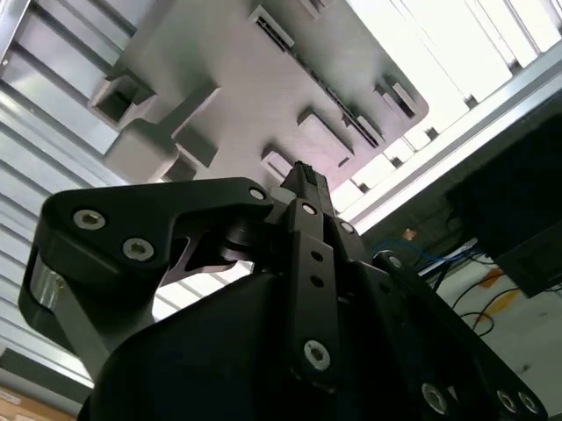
Which is nearest the camera out of the spot at pixel x=382, y=229 and the spot at pixel x=456, y=55? Use a full sentence.

In this photo, of the spot at pixel x=382, y=229 and the spot at pixel x=456, y=55, the one closer to the camera is the spot at pixel x=456, y=55.

What distance separates the spot at pixel x=82, y=201 from the spot at pixel x=382, y=229? Roughly is fine. Use a full sentence.

Going straight from the spot at pixel x=82, y=201 to the spot at pixel x=382, y=229 covers 1354 millimeters.

i need the depth for the spot at pixel x=82, y=201
Roughly is fine. Use a full sentence.

In camera coordinates, the spot at pixel x=82, y=201 has a depth of 80 millimeters.

